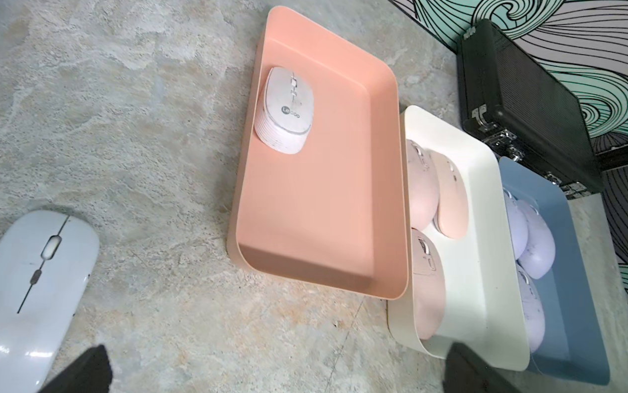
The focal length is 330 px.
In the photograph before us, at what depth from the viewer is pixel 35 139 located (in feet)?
0.733

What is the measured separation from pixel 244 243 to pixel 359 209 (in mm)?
143

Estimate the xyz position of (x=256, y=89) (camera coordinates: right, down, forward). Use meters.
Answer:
(-0.057, -0.098, 0.316)

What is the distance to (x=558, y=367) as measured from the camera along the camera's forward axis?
0.514m

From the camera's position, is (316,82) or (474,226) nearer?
(316,82)

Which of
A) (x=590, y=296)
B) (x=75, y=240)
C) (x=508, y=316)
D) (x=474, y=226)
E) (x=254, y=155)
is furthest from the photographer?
(x=590, y=296)

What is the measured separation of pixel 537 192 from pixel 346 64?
1.331 ft

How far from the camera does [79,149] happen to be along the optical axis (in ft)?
0.782

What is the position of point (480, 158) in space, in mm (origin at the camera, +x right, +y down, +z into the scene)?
(240, -54, 520)

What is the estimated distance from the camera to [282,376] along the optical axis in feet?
0.958

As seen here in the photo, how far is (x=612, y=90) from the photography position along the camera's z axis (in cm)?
72.0

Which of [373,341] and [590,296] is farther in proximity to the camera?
[590,296]

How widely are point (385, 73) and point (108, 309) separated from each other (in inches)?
14.95

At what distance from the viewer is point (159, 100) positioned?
0.924 ft

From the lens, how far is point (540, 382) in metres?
0.484

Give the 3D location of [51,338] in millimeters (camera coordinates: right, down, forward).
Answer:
(-157, 79, 190)

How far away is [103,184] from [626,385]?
31.31 inches

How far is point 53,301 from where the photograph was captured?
193 mm

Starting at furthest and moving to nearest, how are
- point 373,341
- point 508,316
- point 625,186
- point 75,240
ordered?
point 625,186 > point 508,316 > point 373,341 > point 75,240

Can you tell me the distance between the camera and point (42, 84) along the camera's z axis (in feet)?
0.764

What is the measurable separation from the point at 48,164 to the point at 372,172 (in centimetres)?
32.0

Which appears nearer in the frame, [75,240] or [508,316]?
[75,240]

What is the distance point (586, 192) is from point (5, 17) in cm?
84.8
